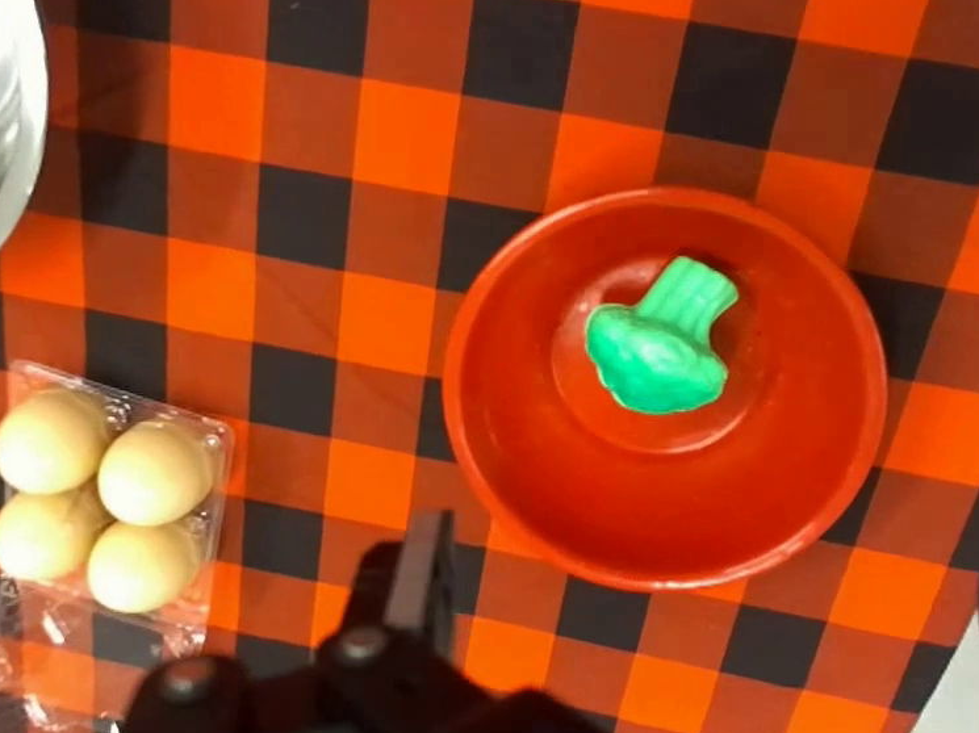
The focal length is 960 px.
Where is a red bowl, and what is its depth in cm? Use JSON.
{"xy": [674, 499], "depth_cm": 41.2}
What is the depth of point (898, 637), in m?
0.446
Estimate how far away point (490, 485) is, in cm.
38.5
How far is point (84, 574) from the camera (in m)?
0.467
